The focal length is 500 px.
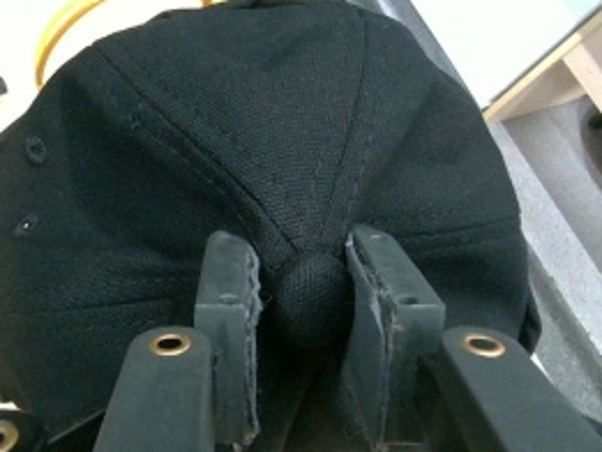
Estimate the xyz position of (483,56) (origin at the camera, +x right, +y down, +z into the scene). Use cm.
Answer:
(52.3, -49.2, 150.9)

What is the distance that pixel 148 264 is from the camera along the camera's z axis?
0.111 meters

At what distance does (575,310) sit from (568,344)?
0.345ft

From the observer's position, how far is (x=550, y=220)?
1.579 metres

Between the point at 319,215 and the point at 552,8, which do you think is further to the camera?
the point at 552,8

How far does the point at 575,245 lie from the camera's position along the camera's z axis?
5.182 ft

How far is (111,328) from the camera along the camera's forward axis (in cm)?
10.9

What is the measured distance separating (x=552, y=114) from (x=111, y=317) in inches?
77.73

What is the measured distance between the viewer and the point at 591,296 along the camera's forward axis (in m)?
1.519

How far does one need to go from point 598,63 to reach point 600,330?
72.4 cm

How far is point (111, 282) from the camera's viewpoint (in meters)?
0.111

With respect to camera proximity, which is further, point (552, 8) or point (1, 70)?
point (552, 8)

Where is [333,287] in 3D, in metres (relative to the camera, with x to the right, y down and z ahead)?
(0.006, 0.012, 0.096)

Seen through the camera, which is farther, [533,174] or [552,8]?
[533,174]

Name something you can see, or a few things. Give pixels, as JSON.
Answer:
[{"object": "cap", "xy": [229, 164]}]

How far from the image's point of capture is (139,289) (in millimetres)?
110

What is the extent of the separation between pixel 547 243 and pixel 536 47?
1.817 feet

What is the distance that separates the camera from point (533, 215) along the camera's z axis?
1.562 metres
